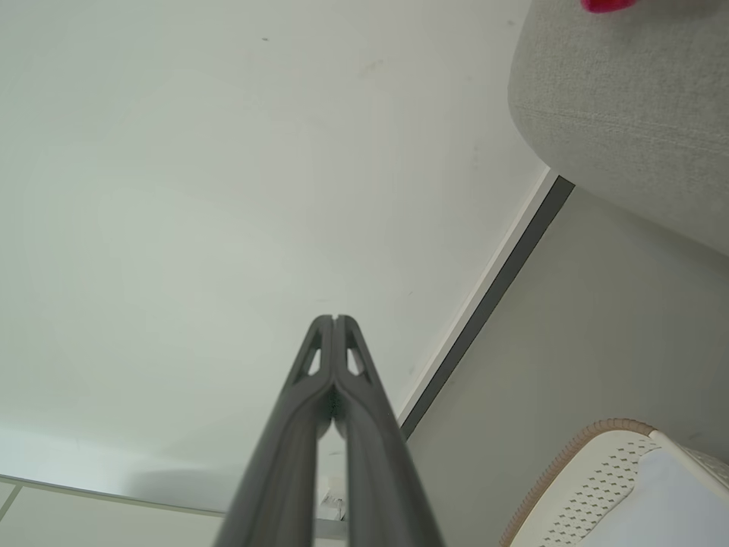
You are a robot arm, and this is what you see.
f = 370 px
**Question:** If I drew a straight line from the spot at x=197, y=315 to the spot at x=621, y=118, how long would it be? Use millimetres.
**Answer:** 743 mm

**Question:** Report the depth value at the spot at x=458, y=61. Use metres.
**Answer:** 0.605 m

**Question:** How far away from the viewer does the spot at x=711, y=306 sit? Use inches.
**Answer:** 18.0 in

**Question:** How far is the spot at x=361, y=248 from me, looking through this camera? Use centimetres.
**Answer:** 73.0 cm

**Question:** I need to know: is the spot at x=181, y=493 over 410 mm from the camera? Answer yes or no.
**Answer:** yes

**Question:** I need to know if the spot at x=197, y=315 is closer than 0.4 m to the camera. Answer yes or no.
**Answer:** no

